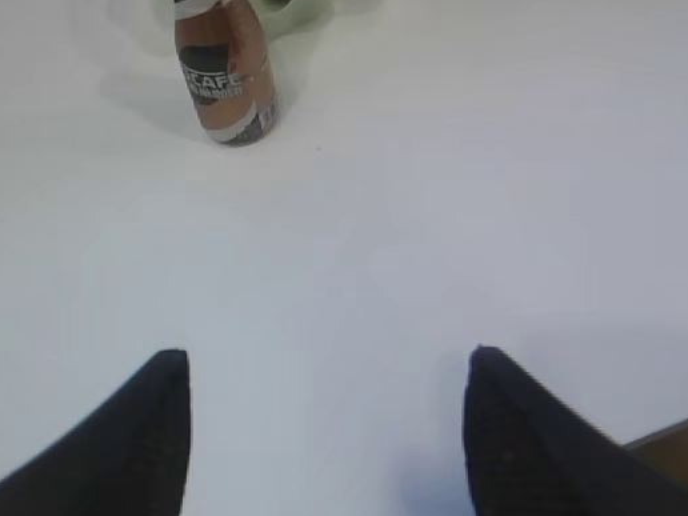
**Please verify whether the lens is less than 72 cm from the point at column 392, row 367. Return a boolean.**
True

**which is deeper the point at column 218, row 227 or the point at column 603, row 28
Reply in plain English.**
The farther one is the point at column 603, row 28.

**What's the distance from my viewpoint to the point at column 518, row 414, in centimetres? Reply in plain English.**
That's 9.5 cm.

